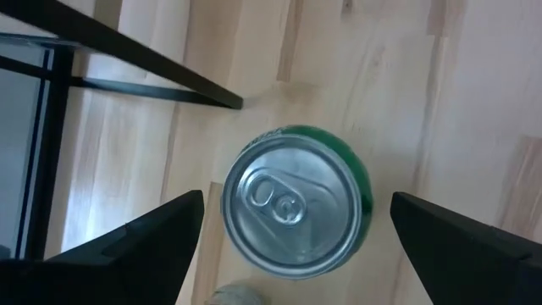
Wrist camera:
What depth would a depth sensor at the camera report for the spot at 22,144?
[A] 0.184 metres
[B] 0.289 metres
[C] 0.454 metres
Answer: [B]
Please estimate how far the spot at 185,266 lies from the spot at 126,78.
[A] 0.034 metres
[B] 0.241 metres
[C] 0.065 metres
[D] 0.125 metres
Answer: [B]
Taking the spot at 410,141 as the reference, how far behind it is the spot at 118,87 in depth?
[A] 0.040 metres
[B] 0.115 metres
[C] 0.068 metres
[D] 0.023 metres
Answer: [C]
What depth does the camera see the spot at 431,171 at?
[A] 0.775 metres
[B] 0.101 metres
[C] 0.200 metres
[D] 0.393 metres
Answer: [C]
